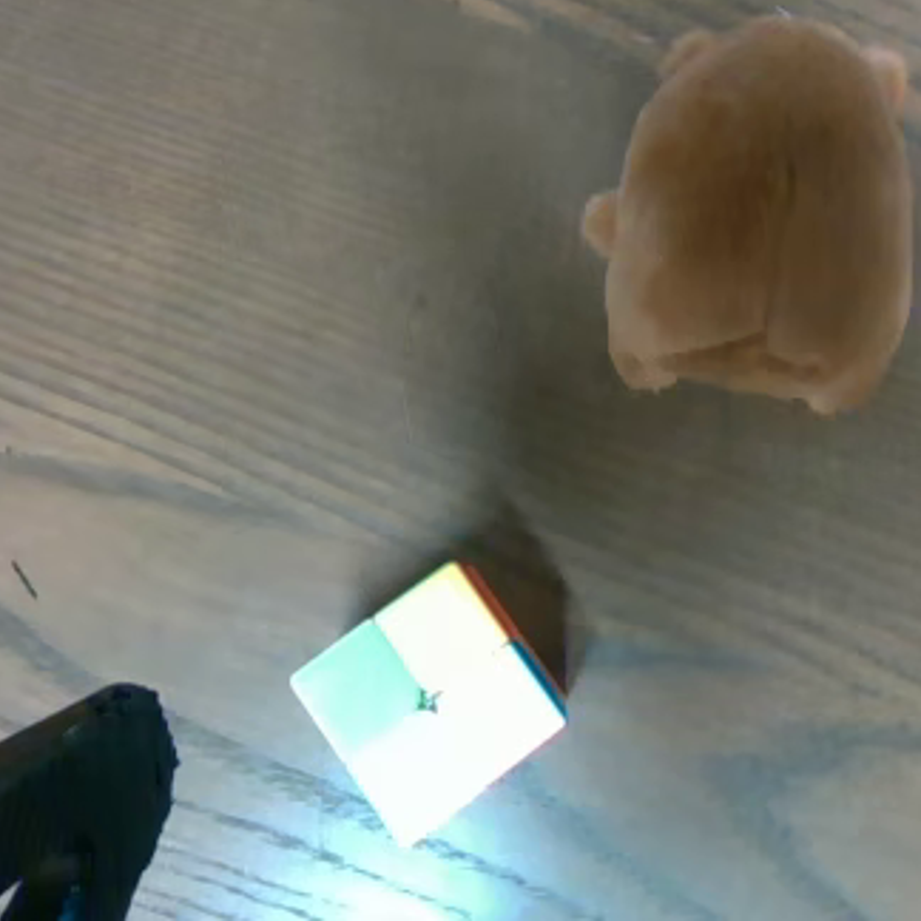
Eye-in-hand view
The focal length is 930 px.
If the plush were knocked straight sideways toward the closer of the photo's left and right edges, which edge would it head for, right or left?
Right
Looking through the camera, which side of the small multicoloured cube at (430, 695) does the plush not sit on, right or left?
Left
